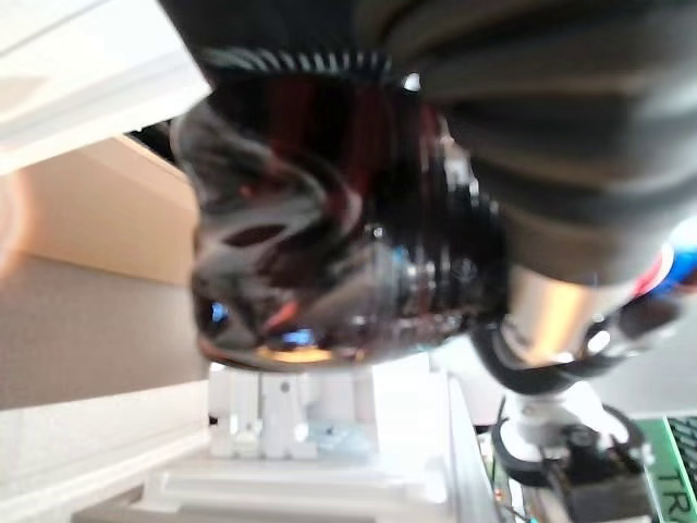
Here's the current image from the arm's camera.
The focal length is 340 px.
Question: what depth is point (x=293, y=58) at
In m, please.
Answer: About 0.076 metres.

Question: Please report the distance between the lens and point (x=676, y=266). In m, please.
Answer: About 0.149 metres.

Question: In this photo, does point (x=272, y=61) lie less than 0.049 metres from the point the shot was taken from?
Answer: No.

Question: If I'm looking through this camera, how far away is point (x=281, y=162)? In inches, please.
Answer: About 3.7 inches.

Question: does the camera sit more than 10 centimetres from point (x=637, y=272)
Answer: No.

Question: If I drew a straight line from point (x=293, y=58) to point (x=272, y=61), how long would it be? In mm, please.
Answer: About 6 millimetres.

